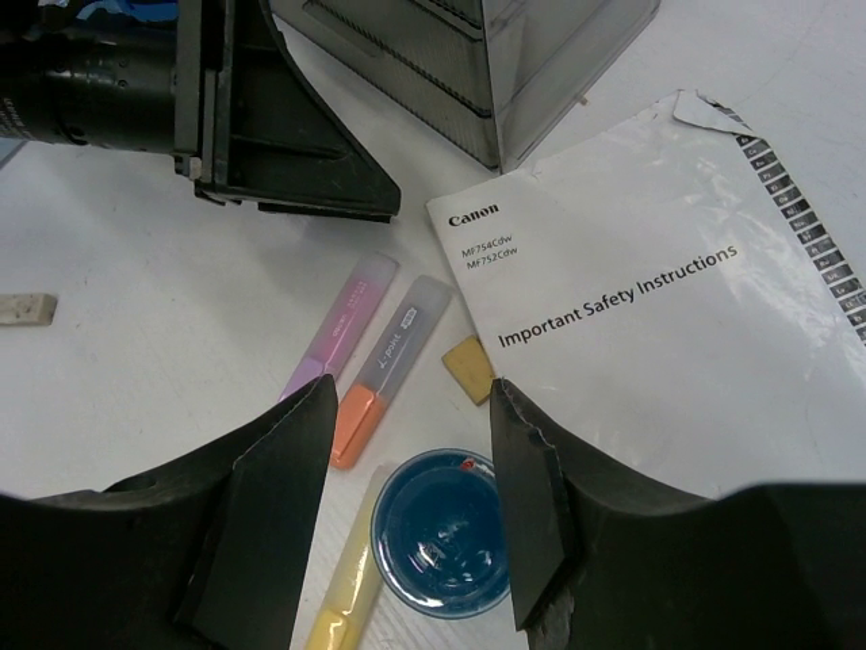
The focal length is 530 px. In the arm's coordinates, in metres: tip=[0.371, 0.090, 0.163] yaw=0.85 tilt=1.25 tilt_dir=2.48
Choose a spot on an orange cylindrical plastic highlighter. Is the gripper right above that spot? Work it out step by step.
Orange cylindrical plastic highlighter: at (383, 373)
Where the gripper would land: (449, 438)
Error right in the picture: about -0.044 m
Error up in the picture: about 0.045 m
Picture right, in the arm's axes = (cos(yaw), sin(yaw)) = (cos(0.85), sin(0.85)) = (0.660, 0.751)
Picture up, in the arm's axes = (-sin(yaw), cos(yaw)) = (-0.751, 0.660)
Move = error right * picture right + error up * picture up = -0.044 * (0.660, 0.751) + 0.045 * (-0.751, 0.660) = (-0.063, -0.003) m
Target = tip + move = (0.371, 0.090) + (-0.063, -0.003) = (0.308, 0.087) m
Distance to move = sqrt((-0.063)^2 + (-0.003)^2) = 0.063 m
Lined up (within 0.02 m)? 0.063 >= 0.02, so no
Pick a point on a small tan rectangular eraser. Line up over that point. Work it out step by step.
Small tan rectangular eraser: at (467, 362)
Where the gripper would land: (449, 438)
Error right in the picture: about 0.003 m
Error up in the picture: about 0.049 m
Picture right, in the arm's axes = (cos(yaw), sin(yaw)) = (cos(0.85), sin(0.85)) = (0.660, 0.751)
Picture up, in the arm's axes = (-sin(yaw), cos(yaw)) = (-0.751, 0.660)
Move = error right * picture right + error up * picture up = 0.003 * (0.660, 0.751) + 0.049 * (-0.751, 0.660) = (-0.035, 0.035) m
Target = tip + move = (0.371, 0.090) + (-0.035, 0.035) = (0.336, 0.125) m
Distance to move = sqrt((-0.035)^2 + 0.035^2) = 0.049 m
Lined up before moving (within 0.02 m)? 0.049 >= 0.02, so no
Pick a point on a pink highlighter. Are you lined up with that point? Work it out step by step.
Pink highlighter: at (349, 314)
Where the gripper would land: (449, 438)
Error right in the picture: about -0.065 m
Error up in the picture: about 0.080 m
Picture right, in the arm's axes = (cos(yaw), sin(yaw)) = (cos(0.85), sin(0.85)) = (0.660, 0.751)
Picture up, in the arm's axes = (-sin(yaw), cos(yaw)) = (-0.751, 0.660)
Move = error right * picture right + error up * picture up = -0.065 * (0.660, 0.751) + 0.080 * (-0.751, 0.660) = (-0.103, 0.004) m
Target = tip + move = (0.371, 0.090) + (-0.103, 0.004) = (0.268, 0.094) m
Distance to move = sqrt((-0.103)^2 + 0.004^2) = 0.103 m
Lined up (within 0.02 m)? 0.103 >= 0.02, so no
